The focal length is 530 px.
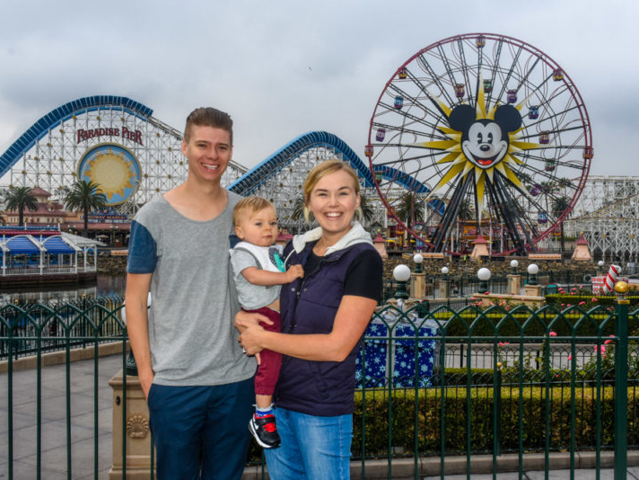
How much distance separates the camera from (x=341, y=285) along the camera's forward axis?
7.15 ft

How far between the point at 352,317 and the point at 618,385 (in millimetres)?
2367

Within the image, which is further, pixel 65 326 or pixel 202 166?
pixel 65 326

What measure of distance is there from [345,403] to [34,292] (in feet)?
103

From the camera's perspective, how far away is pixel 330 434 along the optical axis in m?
2.25

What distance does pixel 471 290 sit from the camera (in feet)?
74.4

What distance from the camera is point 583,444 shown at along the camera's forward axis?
17.1 feet

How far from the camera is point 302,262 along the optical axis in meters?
2.37

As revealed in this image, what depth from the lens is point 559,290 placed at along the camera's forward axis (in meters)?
16.3

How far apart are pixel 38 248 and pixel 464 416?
33500 mm

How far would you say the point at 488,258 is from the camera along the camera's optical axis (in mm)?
35838

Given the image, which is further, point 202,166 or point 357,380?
point 357,380

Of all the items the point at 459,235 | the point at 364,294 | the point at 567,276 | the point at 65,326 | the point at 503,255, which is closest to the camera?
the point at 364,294

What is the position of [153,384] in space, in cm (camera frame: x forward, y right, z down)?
(240, -74, 64)

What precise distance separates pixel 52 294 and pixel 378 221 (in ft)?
134

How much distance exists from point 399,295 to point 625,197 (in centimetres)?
6130

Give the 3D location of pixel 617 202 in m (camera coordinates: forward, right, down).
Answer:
(57.73, 32.82, -4.11)

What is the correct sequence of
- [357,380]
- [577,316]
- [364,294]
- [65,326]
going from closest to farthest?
[364,294]
[65,326]
[357,380]
[577,316]

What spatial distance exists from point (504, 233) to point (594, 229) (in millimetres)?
24750

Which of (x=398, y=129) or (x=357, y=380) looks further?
(x=398, y=129)

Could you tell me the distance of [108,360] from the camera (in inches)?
377

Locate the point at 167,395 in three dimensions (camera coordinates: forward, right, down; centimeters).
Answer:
(238, -67, 69)

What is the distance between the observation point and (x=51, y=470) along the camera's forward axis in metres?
5.00
